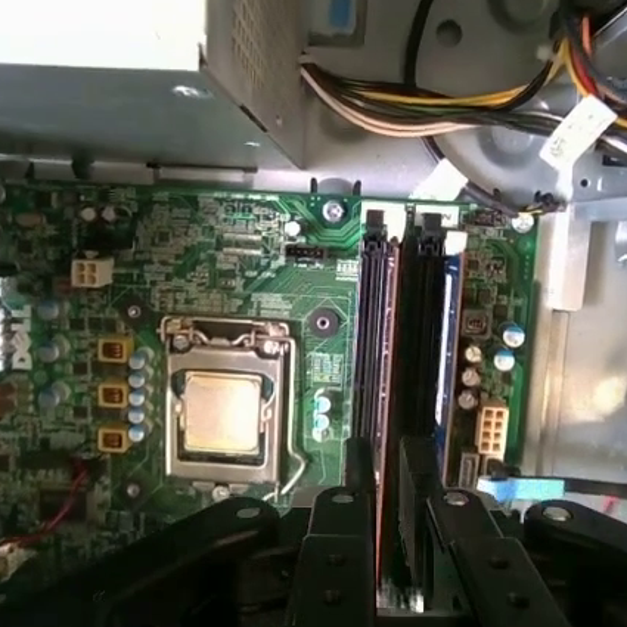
If you were aiming the camera, would you swing it right or left to put the motherboard @ (145,354) dead centre?
Answer:
Left.
If the two vertical halves of the frame changed places, would the part of the motherboard @ (145,354) be found to the left of the centre line?
Answer:
No.
